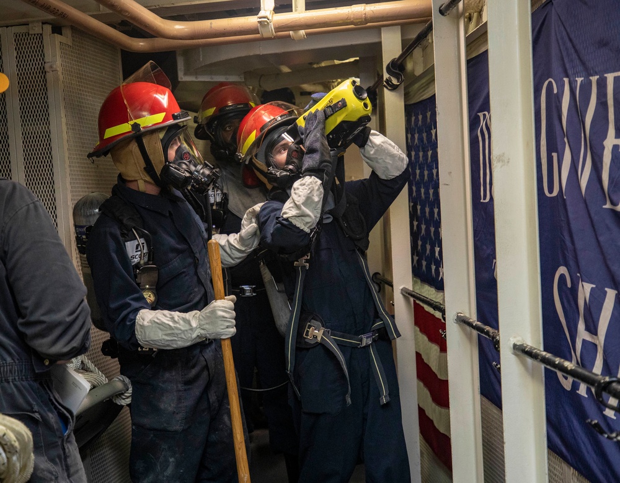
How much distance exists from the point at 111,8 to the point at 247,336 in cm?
185

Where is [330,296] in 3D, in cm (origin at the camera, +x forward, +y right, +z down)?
(266, 9, 25)

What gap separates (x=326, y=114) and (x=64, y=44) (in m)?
1.44

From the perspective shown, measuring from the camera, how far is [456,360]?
2.06m

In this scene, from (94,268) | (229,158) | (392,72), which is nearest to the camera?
(94,268)

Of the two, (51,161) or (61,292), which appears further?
(51,161)

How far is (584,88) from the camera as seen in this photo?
1.61 meters

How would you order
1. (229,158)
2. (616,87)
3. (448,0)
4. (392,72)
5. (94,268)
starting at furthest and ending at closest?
(229,158) > (392,72) > (94,268) > (448,0) > (616,87)

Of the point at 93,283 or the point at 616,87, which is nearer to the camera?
the point at 616,87

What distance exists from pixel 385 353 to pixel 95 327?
149cm

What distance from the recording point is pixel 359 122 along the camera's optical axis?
258 centimetres

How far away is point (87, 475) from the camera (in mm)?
2775

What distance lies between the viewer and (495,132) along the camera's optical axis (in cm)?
151

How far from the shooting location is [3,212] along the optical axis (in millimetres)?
1634

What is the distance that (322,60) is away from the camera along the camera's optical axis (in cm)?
379

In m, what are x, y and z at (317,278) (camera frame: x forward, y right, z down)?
(2.68, 0.03, 0.17)

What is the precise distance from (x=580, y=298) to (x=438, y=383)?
1.47 meters

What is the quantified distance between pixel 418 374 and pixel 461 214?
1742 mm

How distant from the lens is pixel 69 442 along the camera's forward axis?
1.77 meters

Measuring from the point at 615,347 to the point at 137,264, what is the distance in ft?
5.64

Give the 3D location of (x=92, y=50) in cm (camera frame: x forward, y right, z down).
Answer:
(320, -117, -103)

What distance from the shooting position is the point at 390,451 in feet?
8.41

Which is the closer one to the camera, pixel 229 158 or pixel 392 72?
pixel 392 72
